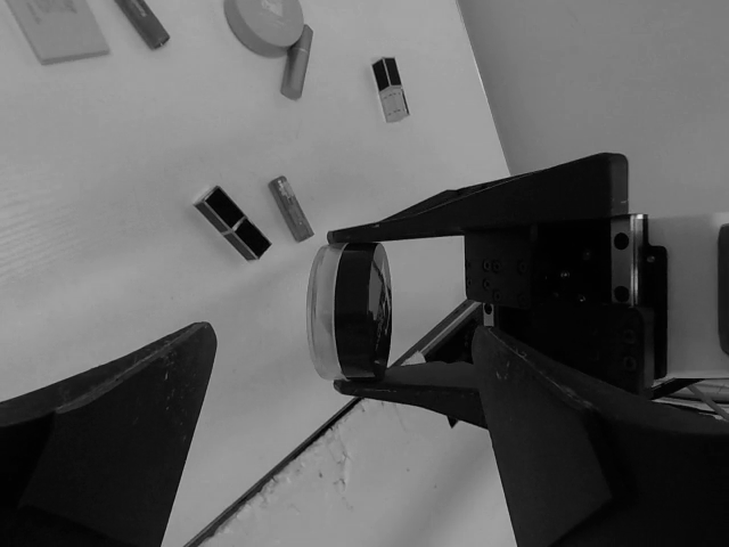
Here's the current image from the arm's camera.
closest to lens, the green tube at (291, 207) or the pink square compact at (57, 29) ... the pink square compact
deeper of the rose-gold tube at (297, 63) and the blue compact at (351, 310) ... the rose-gold tube
